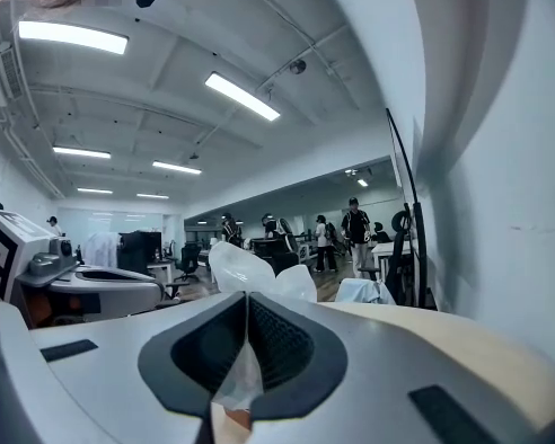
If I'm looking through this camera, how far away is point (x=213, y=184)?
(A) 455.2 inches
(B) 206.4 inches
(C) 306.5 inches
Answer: (B)
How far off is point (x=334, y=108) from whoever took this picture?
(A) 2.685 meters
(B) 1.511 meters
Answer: (A)
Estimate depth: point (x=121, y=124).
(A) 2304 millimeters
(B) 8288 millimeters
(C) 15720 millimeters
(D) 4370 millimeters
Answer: (A)
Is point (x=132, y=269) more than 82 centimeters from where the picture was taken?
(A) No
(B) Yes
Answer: (B)
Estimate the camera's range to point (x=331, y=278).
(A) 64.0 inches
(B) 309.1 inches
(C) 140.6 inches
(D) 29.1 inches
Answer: (C)
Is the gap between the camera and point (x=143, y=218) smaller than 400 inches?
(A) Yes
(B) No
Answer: (A)
